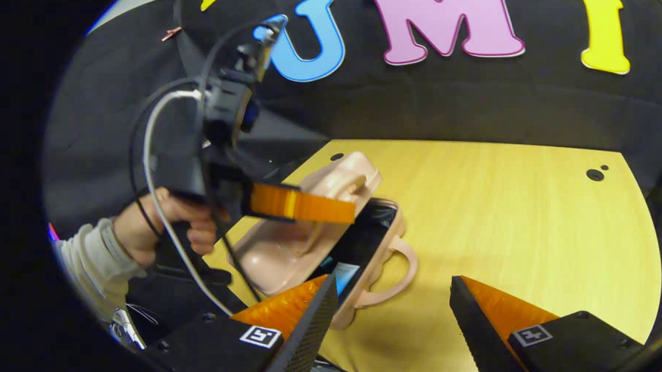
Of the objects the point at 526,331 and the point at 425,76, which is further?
the point at 425,76

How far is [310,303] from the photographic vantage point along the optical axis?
0.364 feet

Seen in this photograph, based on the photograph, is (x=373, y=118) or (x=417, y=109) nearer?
(x=417, y=109)

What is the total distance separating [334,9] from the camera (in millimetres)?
492

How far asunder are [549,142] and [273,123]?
1056mm

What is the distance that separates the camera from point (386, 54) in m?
0.542

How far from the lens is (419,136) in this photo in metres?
0.726

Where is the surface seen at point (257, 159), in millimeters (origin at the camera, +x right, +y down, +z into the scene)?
(-340, -134, 1044)

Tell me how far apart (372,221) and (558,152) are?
598 millimetres

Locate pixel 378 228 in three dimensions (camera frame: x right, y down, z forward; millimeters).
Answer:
(95, 99, 471)

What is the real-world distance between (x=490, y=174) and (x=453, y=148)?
18.1cm

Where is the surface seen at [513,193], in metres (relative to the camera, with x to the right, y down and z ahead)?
(0.418, 0.025, 0.428)

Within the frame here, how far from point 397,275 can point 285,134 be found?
33.09 inches

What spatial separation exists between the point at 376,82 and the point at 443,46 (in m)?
0.241

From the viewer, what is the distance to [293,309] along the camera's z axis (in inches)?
4.23

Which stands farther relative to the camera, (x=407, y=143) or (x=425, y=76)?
(x=407, y=143)

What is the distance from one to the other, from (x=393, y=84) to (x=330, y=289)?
65.5 centimetres

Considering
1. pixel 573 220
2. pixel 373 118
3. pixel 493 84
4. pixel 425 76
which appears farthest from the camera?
pixel 373 118

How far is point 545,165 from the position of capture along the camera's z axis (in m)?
0.435

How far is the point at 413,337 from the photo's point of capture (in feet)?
0.978

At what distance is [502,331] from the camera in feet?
0.199

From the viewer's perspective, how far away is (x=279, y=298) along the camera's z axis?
0.118 metres

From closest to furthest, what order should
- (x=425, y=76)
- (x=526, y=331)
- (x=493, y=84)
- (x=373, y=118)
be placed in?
(x=526, y=331)
(x=493, y=84)
(x=425, y=76)
(x=373, y=118)
